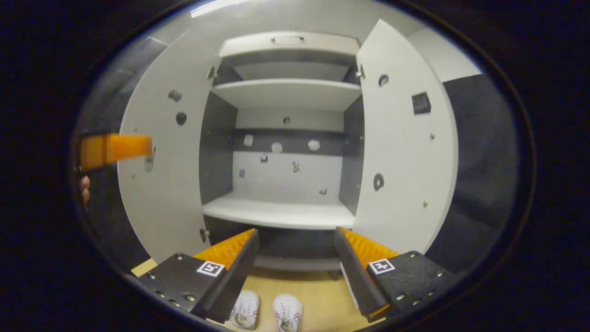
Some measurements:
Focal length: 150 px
Operator: Figure out the depth difference between pixel (250, 174) and the closer pixel (271, 222)
1: 71cm 2: 27cm 3: 16cm 4: 43cm
Robot: 2
Operator: Figure out the depth difference between pixel (184, 158) and the closer pixel (354, 241)
1: 19cm 2: 11cm
Robot: 1
Operator: Figure out the depth difference between pixel (261, 77) and the closer pixel (368, 158)
1: 13cm 2: 23cm
Robot: 2
Operator: Range to pixel (250, 203)?
1: 25cm 2: 12cm 3: 51cm
Robot: 3
Operator: How far apart, point to point, are pixel (354, 241) and pixel (250, 203)?
1: 46cm 2: 23cm 3: 11cm
Robot: 1
Operator: What's the distance between pixel (250, 174) and pixel (184, 158)?
1: 36cm 2: 69cm
Robot: 1
